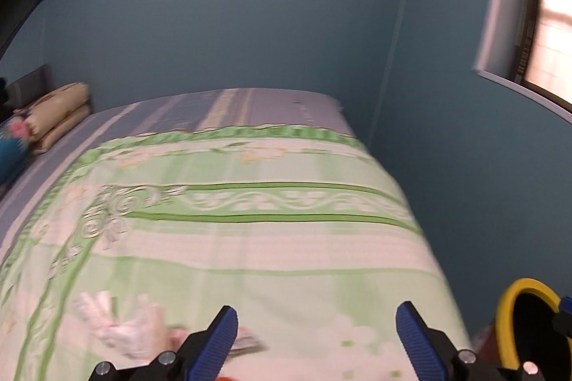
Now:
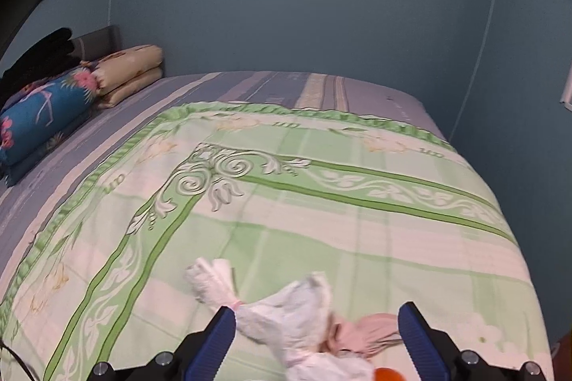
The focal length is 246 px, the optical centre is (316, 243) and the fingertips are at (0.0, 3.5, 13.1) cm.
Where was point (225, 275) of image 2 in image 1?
[106, 304]
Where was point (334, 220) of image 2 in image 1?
[196, 241]
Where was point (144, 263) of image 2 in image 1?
[59, 302]
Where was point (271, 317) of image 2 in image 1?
[130, 334]
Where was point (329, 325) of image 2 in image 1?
[163, 339]
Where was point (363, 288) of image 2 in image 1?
[214, 302]
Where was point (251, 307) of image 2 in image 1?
[118, 328]
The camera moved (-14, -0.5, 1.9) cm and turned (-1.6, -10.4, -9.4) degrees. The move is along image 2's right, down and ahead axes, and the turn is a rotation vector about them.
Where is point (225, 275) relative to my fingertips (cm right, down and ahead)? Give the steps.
Match in image 1: (106, 304)
Lens distortion: too large to triangulate
Depth ~ 25.4 cm
Right of the camera ~ -9.9 cm
Down from the camera ~ 3.5 cm
Offset = (right, down, depth) - fingertips = (-9.9, 3.5, 25.4) - (0.0, 3.5, 13.1) = (-9.9, 0.0, 12.3) cm
Would closing now pinch that exact spot? no
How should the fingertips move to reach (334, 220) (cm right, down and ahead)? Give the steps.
Match in image 1: (196, 241)
Lens distortion: too large to triangulate
Depth ~ 34.9 cm
Right of the camera = (x - centre x) * depth / focal length = (334 - 316) * 34.9 / 246 = 2.6 cm
Down from the camera = (y - centre y) * depth / focal length = (220 - 243) * 34.9 / 246 = -3.3 cm
Offset = (right, down, depth) - fingertips = (2.6, -3.3, 34.9) - (0.0, 3.5, 13.1) = (2.6, -6.8, 21.8) cm
Would closing now pinch that exact spot? no
